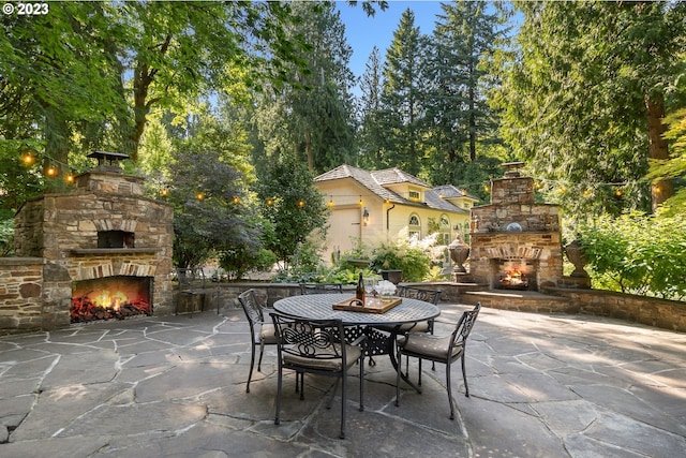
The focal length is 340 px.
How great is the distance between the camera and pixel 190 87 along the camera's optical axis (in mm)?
6598

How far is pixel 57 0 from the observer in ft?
11.5

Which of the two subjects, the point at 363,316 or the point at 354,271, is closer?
the point at 363,316

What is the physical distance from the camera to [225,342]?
4625 mm

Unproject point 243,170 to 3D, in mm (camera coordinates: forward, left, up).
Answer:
(12578, 3632, 2160)

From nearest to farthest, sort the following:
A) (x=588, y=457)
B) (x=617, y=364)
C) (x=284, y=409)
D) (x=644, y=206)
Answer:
(x=588, y=457) → (x=284, y=409) → (x=617, y=364) → (x=644, y=206)

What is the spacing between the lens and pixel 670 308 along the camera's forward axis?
5.54 m

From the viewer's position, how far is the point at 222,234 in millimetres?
6984

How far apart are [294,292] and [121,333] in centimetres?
307

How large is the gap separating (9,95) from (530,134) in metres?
12.2

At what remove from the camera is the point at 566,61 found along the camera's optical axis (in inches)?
328

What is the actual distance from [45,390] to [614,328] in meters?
7.54

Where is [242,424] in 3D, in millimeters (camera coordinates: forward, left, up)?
(2527, 738, -1436)

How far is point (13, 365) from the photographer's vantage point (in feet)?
12.0

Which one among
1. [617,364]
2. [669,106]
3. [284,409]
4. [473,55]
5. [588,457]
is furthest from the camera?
[473,55]

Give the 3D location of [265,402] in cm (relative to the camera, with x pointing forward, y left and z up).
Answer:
(289, 65, -146)

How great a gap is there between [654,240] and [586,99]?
4.12 metres

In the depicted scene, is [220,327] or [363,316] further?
[220,327]

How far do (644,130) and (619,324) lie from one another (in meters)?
5.14

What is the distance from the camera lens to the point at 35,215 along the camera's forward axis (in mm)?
5379

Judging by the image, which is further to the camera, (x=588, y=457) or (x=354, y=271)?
(x=354, y=271)

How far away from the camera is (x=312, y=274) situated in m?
8.16

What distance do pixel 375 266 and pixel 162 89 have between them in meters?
7.53
